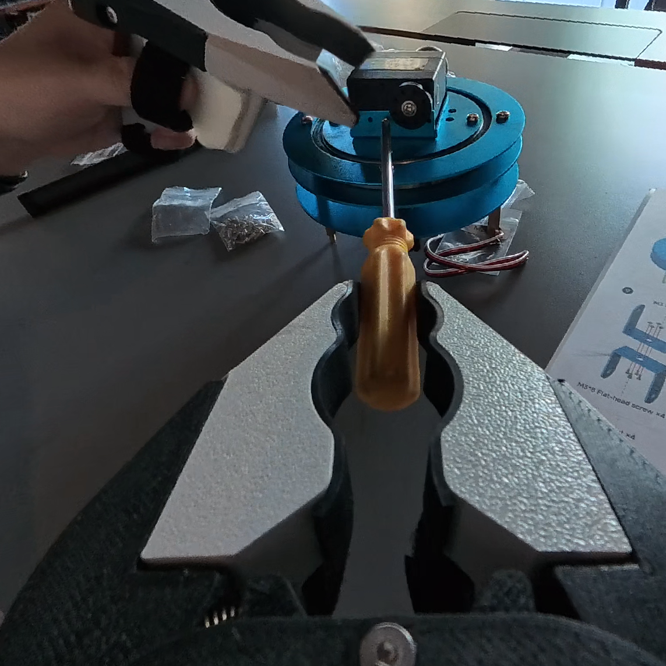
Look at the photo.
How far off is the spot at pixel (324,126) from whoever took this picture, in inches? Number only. 9.3
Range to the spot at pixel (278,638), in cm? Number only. 5.3
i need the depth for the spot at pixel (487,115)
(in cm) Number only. 22.2
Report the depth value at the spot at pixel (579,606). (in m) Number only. 0.055
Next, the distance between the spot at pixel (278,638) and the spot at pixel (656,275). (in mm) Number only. 257
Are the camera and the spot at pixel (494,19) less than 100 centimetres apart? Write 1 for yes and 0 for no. 1
